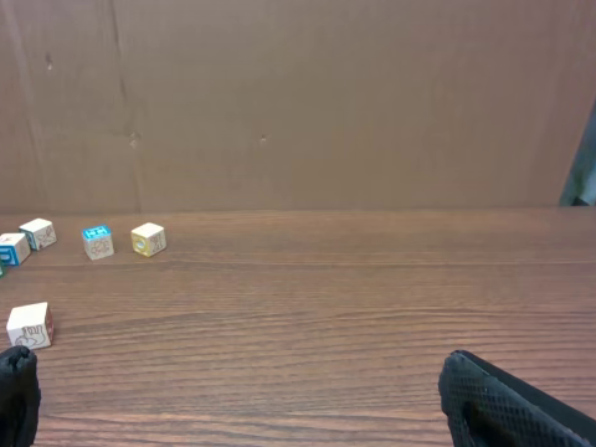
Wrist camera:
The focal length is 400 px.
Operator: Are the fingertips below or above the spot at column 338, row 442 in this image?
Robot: above
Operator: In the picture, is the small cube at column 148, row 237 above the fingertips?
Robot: yes
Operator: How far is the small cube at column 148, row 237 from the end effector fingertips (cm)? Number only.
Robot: 42.5
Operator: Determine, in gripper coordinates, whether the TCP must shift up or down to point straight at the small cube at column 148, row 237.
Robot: down
